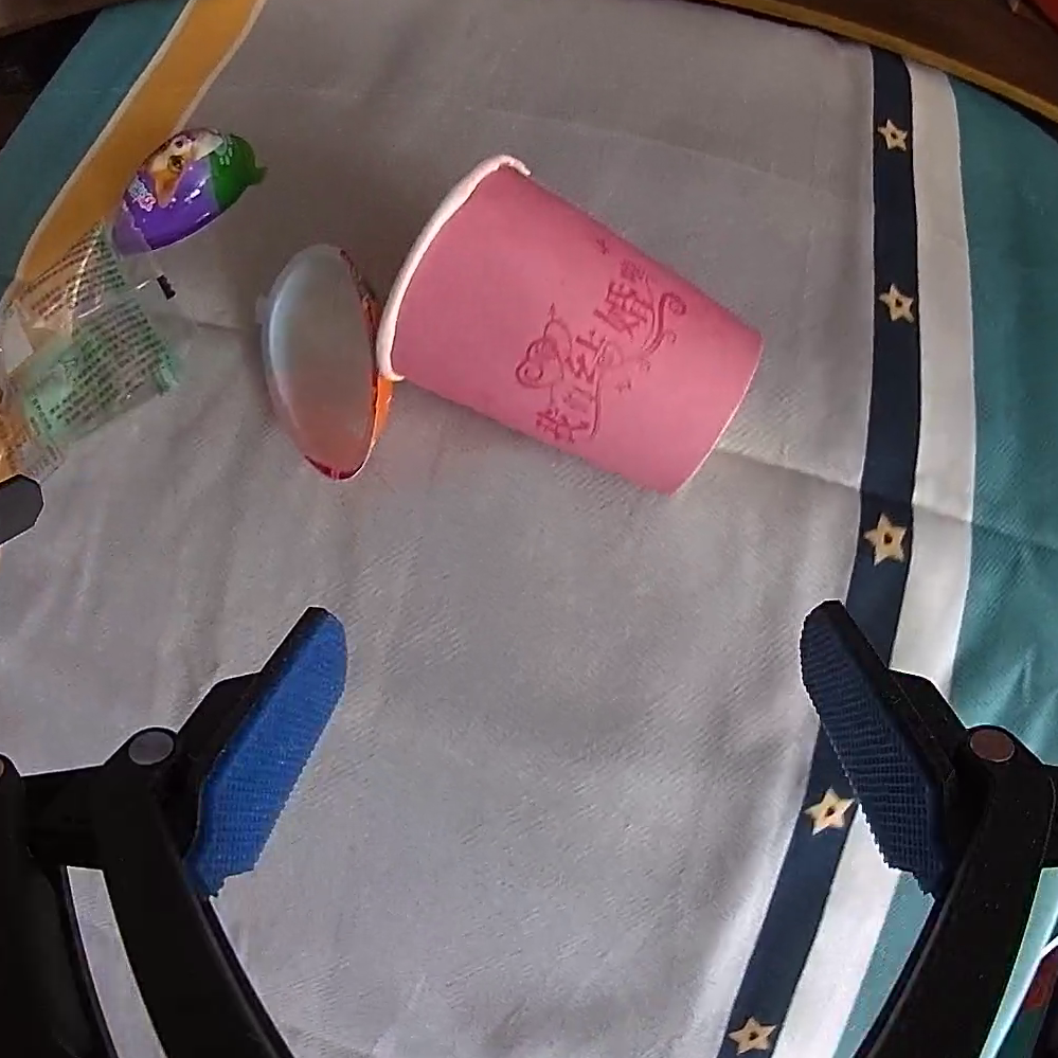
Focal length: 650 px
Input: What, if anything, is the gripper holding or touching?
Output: The gripper is not holding anything.
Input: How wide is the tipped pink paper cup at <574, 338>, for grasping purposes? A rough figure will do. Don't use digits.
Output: Two inches.
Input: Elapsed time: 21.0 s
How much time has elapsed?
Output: The elapsed time is 21.0 seconds.
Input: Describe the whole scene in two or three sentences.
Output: A pink cup with Chinese writing lies on its side on a grey cloth, next to a rounded container with a pale, translucent face. A purple and green egg-shaped item and a clear printed wrapper are to the left, and a dark band with stars runs down the right side of the cloth. Gripper jaws with blue pads reach in from the bottom of the view.
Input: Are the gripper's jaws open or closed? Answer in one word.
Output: Open
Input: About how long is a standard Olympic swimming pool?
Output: A standard Olympic swimming pool is 50 metres long.
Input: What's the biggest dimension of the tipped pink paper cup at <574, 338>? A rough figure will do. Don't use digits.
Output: Three inches.
